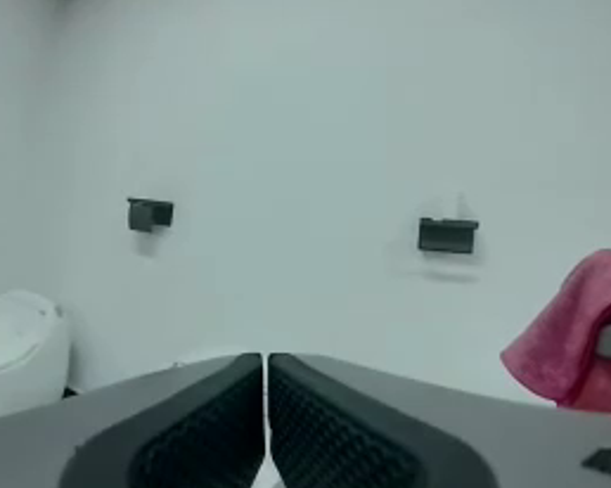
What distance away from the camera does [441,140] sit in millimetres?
1113

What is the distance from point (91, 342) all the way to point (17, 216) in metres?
0.912

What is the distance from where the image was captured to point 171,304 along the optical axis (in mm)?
1412

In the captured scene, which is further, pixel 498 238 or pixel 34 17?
pixel 34 17

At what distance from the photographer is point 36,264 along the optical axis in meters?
1.679

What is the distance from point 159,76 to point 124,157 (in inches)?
16.31

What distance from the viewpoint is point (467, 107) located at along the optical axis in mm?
1084

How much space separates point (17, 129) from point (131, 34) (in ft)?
2.894

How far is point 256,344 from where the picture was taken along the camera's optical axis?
130.5cm

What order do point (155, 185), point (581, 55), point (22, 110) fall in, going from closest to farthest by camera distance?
1. point (581, 55)
2. point (155, 185)
3. point (22, 110)

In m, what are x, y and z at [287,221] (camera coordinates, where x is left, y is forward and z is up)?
(0.063, 1.264, 0.079)

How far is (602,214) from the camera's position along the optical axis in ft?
3.199

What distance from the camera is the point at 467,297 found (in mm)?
1103

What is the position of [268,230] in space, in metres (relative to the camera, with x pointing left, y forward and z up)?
(0.132, 1.286, 0.045)

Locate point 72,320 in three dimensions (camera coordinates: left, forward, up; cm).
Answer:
(115.7, 159.4, -42.6)

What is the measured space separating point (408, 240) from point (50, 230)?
1.758 m

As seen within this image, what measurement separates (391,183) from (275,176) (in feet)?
1.358

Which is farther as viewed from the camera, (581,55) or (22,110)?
(22,110)

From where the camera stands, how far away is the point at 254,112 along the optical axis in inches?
50.94

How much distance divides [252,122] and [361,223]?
0.569 meters

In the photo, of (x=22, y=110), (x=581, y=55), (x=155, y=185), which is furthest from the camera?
(x=22, y=110)

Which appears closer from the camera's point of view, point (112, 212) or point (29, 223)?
point (112, 212)

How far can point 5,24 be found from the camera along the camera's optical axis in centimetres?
135.6
